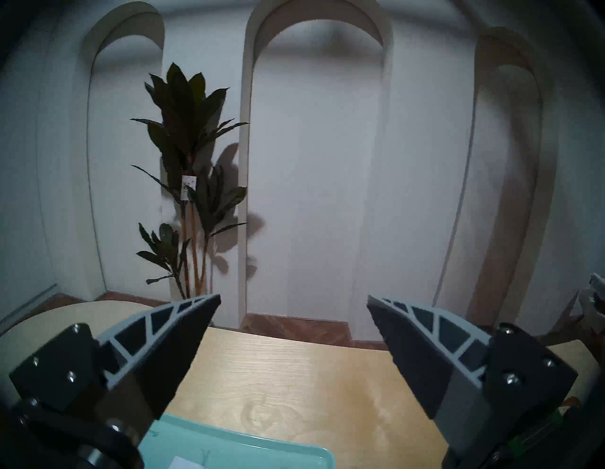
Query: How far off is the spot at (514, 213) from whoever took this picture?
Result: 1478 millimeters
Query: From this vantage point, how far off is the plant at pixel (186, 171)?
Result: 1139 millimeters
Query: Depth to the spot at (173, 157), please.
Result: 1054 millimeters
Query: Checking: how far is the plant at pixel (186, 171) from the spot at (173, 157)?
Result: 100 millimeters
